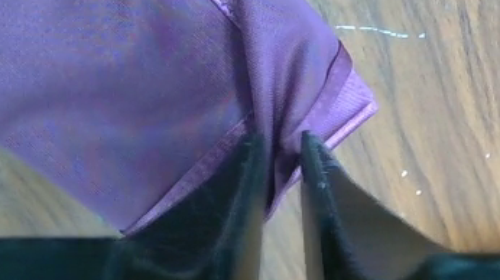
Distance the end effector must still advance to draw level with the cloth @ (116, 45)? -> about 1.7 centimetres
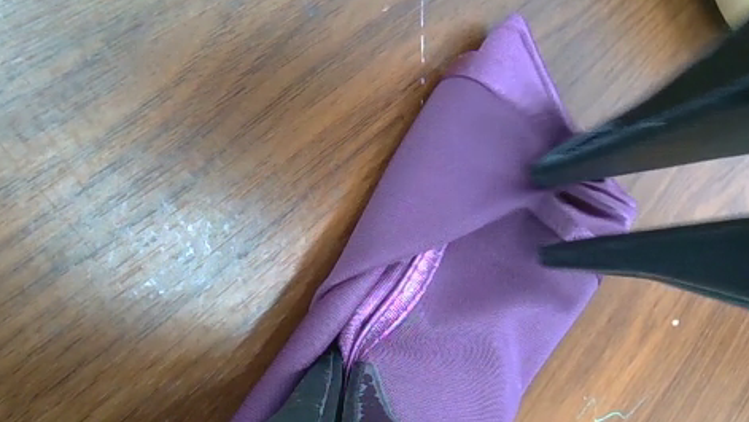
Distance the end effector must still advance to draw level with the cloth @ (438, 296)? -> about 2.1 centimetres
